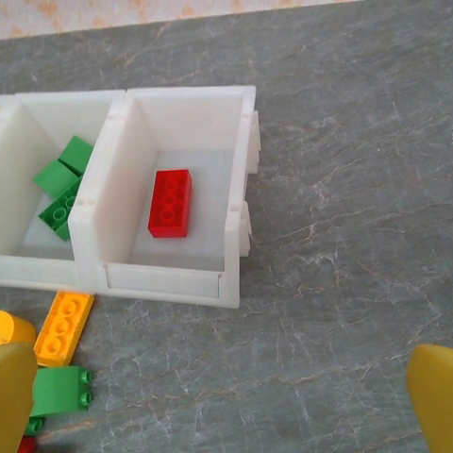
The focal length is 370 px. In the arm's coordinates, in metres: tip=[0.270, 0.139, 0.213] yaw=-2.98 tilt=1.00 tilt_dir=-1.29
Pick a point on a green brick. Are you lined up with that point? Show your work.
Green brick: at (76, 155)
Spot straight below the gripper: (275, 412)
Offset right in the picture ≈ -0.184 m
Offset up in the picture ≈ 0.240 m
Picture right, in the arm's axes = (cos(yaw), sin(yaw)) = (cos(-2.98), sin(-2.98)) = (-0.987, -0.161)
Picture up, in the arm's axes = (-sin(yaw), cos(yaw)) = (0.161, -0.987)
Move = offset right × picture right + offset up × picture up = -0.184 × (-0.987, -0.161) + 0.240 × (0.161, -0.987) = (0.220, -0.207) m
Goal = tip + move = (0.270, 0.139) + (0.220, -0.207) = (0.490, -0.068) m
Length of the move = √(0.220² + (-0.207)²) = 0.302 m
Lined up (within 0.02 m)? 0.302 ≥ 0.02, so no
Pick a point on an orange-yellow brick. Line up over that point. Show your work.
Orange-yellow brick: at (58, 340)
Spot straight below the gripper: (275, 412)
Offset right in the picture ≈ -0.172 m
Offset up in the picture ≈ 0.054 m
Picture right, in the arm's axes = (cos(yaw), sin(yaw)) = (cos(-2.98), sin(-2.98)) = (-0.987, -0.161)
Picture up, in the arm's axes = (-sin(yaw), cos(yaw)) = (0.161, -0.987)
Move = offset right × picture right + offset up × picture up = -0.172 × (-0.987, -0.161) + 0.054 × (0.161, -0.987) = (0.178, -0.026) m
Goal = tip + move = (0.270, 0.139) + (0.178, -0.026) = (0.448, 0.113) m
Length of the move = √(0.178² + (-0.026)²) = 0.180 m
Lined up already (within 0.02 m)? 0.180 ≥ 0.02, so no
